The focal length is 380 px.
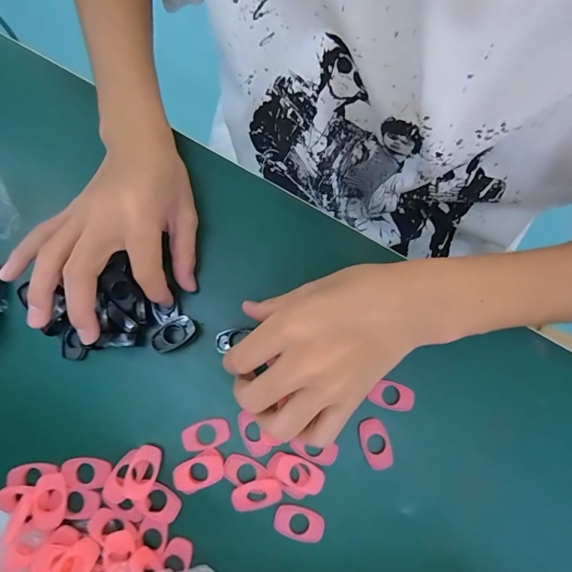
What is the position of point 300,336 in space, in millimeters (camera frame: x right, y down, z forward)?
(7, 26, 195)

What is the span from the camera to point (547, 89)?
0.19 metres

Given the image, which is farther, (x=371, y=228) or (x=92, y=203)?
(x=371, y=228)

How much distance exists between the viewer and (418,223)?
0.38 meters

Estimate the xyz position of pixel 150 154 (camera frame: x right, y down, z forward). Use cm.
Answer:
(-9.1, -8.8, 25.5)

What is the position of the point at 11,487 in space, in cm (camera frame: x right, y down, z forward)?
(-18.0, 13.2, 25.0)

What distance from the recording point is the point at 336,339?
196 millimetres

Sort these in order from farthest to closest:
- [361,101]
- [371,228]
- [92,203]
1. [371,228]
2. [361,101]
3. [92,203]

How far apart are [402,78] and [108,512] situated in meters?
0.33

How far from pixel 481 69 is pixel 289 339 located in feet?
0.54

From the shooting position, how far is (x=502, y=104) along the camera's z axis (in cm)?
19.7

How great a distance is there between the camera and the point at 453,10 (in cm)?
16.6

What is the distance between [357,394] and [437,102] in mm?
162

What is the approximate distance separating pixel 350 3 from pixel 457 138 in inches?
3.64

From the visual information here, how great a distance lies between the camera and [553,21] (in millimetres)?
164

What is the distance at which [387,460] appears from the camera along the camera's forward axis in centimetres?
25.8

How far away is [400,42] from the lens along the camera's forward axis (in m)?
0.21

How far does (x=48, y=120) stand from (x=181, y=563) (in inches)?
21.03

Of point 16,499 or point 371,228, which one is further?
point 371,228

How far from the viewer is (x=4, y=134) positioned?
1.505ft

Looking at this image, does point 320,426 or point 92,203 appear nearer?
point 320,426

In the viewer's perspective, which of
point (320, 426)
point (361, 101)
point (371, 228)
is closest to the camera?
point (320, 426)

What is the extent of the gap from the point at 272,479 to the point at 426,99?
248 mm
